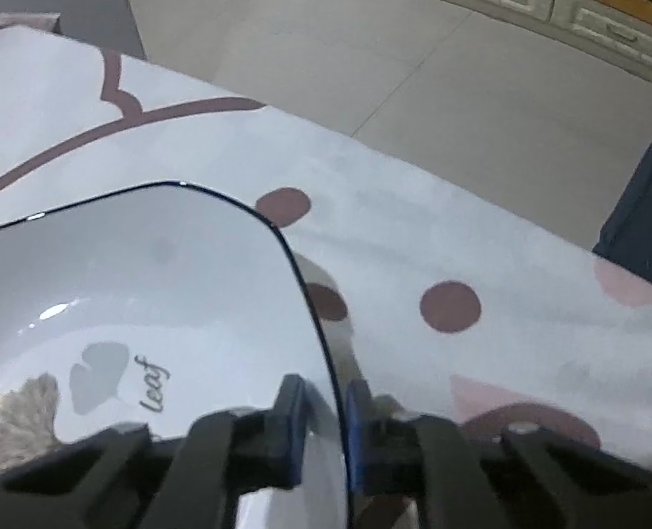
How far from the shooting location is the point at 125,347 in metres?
0.196

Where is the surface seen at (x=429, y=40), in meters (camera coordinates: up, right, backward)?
(0.716, 0.329, -1.578)

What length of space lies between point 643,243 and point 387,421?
2.318ft

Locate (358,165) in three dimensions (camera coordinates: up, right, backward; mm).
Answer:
(56, 18, -299)

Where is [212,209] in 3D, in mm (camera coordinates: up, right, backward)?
(20, -40, -186)

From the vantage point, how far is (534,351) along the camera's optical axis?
0.228 meters

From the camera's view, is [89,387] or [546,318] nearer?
[89,387]

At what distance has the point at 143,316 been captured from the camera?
0.656 feet

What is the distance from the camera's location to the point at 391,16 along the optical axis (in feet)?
5.452

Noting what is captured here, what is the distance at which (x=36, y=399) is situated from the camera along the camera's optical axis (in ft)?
0.613

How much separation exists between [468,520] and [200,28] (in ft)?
6.100

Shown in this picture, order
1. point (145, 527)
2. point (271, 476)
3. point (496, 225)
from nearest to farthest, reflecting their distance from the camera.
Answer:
point (145, 527) < point (271, 476) < point (496, 225)

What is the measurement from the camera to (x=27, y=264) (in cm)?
19.6

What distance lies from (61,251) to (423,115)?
50.82 inches

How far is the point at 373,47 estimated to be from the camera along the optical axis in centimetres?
156.0

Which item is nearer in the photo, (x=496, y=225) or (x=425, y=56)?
(x=496, y=225)

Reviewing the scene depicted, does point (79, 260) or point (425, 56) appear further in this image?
point (425, 56)

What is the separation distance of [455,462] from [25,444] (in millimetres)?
174

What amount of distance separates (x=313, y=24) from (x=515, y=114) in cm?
72.9

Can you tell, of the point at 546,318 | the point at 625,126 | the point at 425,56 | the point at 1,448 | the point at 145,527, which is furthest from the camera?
the point at 425,56

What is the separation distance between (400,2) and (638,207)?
4.381 ft

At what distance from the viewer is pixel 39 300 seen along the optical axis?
200 mm

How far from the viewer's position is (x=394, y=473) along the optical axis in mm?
88
